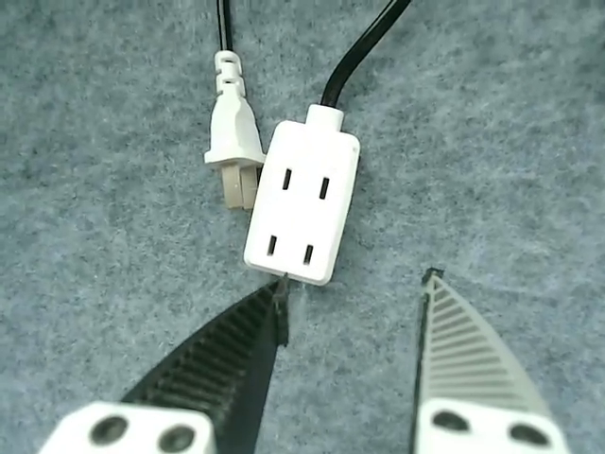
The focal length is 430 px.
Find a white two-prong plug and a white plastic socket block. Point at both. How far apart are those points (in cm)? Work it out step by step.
White two-prong plug: pixel (236, 151), depth ≈ 13.3 cm
White plastic socket block: pixel (307, 179), depth ≈ 13.2 cm
Difference in the image plane ≈ 2.4 cm
Depth difference = 13.3 - 13.2 = 0.1 cm
Total distance = √(difference in the image plane² + depth difference²) = √(2.4² + 0.1²) = 2.4 cm
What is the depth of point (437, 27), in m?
0.14
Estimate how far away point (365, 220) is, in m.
0.15
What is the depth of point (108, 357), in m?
0.17
